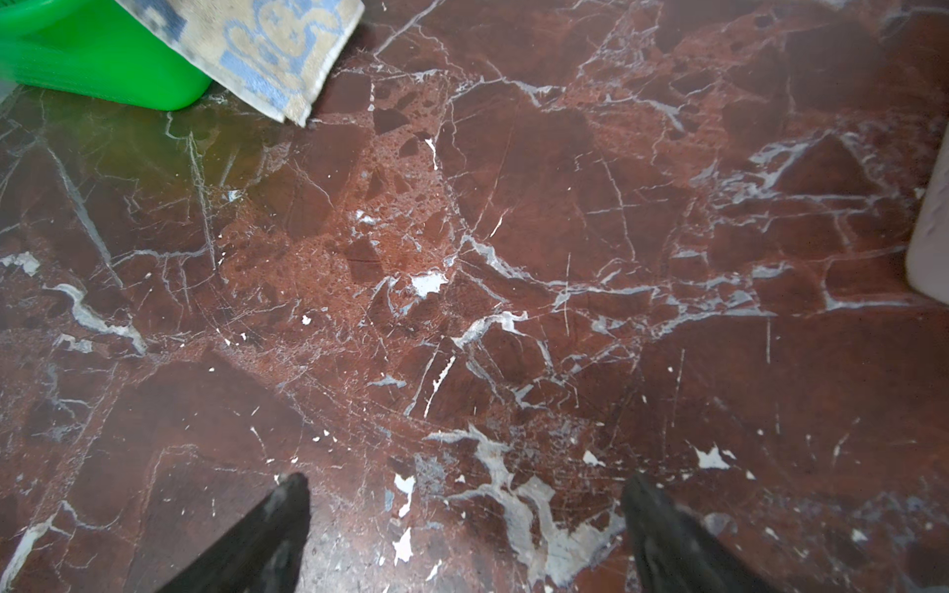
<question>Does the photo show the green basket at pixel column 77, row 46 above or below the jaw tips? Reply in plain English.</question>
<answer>In the photo, the green basket at pixel column 77, row 46 is above the jaw tips.</answer>
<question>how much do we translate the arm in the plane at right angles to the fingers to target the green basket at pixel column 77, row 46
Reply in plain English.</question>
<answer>Correction is 26.2 centimetres to the left and 13.0 centimetres up.</answer>
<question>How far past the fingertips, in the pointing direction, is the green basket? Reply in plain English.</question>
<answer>22.1 centimetres along the approach axis.</answer>
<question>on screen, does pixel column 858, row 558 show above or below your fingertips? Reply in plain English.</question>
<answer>Pixel column 858, row 558 appears below the fingertips in the photo.</answer>
